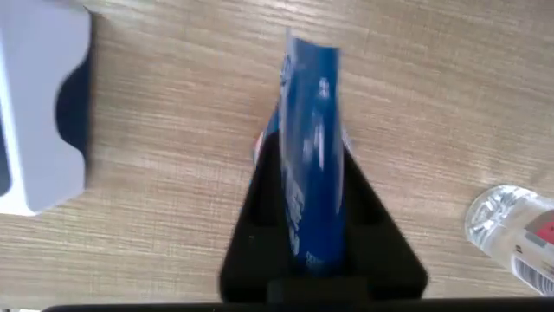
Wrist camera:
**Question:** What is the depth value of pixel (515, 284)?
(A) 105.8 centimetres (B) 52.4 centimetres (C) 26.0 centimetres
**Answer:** (C)

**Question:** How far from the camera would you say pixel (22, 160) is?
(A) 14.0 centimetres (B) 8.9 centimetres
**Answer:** (A)

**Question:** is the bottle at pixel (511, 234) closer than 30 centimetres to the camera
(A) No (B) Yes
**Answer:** (B)

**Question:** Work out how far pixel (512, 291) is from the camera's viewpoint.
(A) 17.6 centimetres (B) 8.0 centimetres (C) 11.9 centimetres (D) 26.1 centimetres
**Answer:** (D)

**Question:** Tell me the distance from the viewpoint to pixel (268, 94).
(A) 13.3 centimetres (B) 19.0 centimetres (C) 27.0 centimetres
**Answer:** (B)

